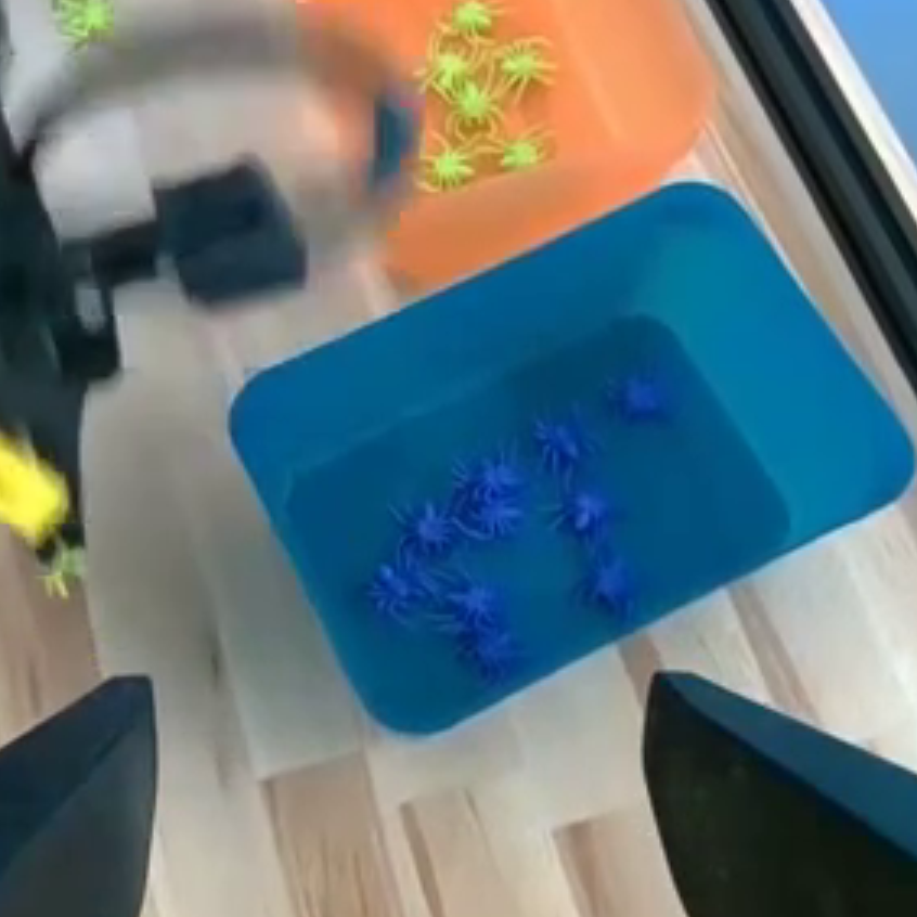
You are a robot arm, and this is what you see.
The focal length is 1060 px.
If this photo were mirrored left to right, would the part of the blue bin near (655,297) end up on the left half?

yes

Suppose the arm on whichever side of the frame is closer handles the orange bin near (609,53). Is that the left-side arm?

no

